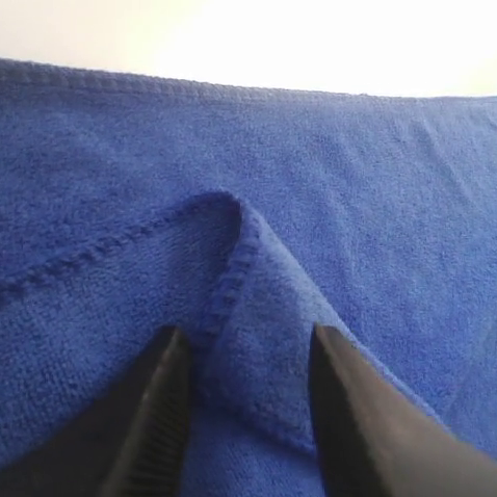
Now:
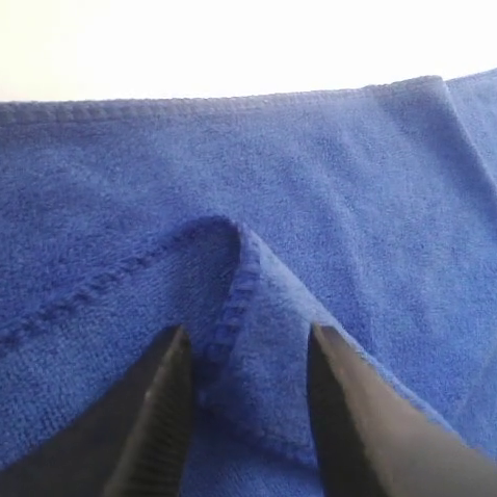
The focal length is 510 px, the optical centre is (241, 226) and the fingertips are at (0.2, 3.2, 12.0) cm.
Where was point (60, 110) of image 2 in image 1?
[74, 76]
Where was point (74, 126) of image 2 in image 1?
[85, 93]
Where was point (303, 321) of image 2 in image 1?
[299, 300]
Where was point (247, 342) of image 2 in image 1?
[243, 315]
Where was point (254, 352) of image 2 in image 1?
[249, 326]
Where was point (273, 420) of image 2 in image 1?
[266, 397]
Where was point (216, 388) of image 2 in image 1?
[211, 359]
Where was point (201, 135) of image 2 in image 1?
[205, 119]
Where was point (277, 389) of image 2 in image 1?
[270, 365]
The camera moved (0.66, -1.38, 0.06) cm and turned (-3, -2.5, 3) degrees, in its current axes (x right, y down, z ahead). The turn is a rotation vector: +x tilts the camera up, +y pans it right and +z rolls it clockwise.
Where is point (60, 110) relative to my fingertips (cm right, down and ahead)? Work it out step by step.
Same point in image 1: (74, 76)
Lens distortion: small
Without the rotation = (74, 76) rotated by (3, 2.5, -3) degrees = (87, 57)
Parallax in y = 57 - 110 = -53 px
Pixels from centre = 57 - 226 = -169 px
Depth = (focal length × move down - pixels from centre × move ahead) / parallax = (510 × (-1.38) - (-169) × 0.06) / (-53) = (-703.8 - (-10.14)) / (-53) = -693.66 / (-53) = 13.1 cm
Right of the camera = (x - centre x) × depth / focal length = (60 - 241) × 13.1 / 510 = -4.6 cm
Down from the camera = (y - centre y) × depth / focal length = (110 - 226) × 13.1 / 510 = -3.0 cm
From the fingertips = (right, down, depth) - fingertips = (-4.6, -3.0, 13.1) - (0.2, 3.2, 12.0) = (-4.8, -6.2, 1.1) cm
Between the fingers? no
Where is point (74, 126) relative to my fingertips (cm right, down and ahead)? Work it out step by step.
Same point in image 1: (85, 93)
Lens distortion: small
Without the rotation = (85, 93) rotated by (3, 2.5, -3) degrees = (100, 74)
Parallax in y = 74 - 126 = -52 px
Pixels from centre = 74 - 226 = -152 px
Depth = (focal length × move down - pixels from centre × move ahead) / parallax = (510 × (-1.38) - (-152) × 0.06) / (-52) = (-703.8 - (-9.12)) / (-52) = -694.68 / (-52) = 13.4 cm
Right of the camera = (x - centre x) × depth / focal length = (74 - 241) × 13.4 / 510 = -4.4 cm
Down from the camera = (y - centre y) × depth / focal length = (126 - 226) × 13.4 / 510 = -2.6 cm
From the fingertips = (right, down, depth) - fingertips = (-4.4, -2.6, 13.4) - (0.2, 3.2, 12.0) = (-4.6, -5.8, 1.4) cm
Between the fingers? no
